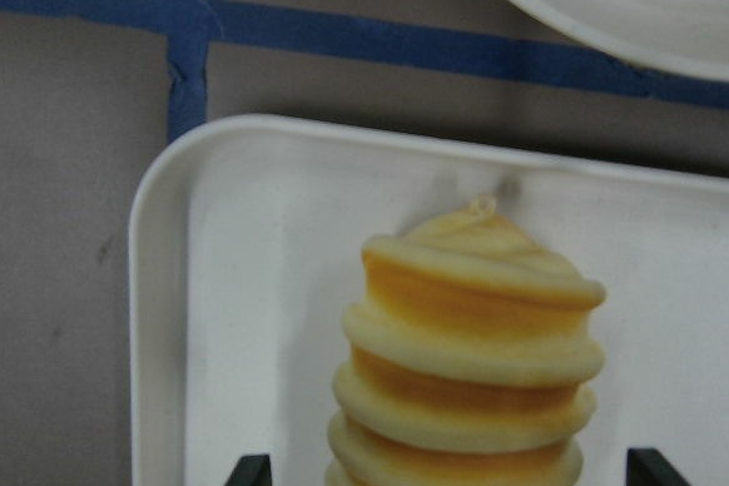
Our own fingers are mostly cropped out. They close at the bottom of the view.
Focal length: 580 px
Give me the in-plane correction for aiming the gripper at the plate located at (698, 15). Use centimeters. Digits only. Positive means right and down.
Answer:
+5.4, -11.4
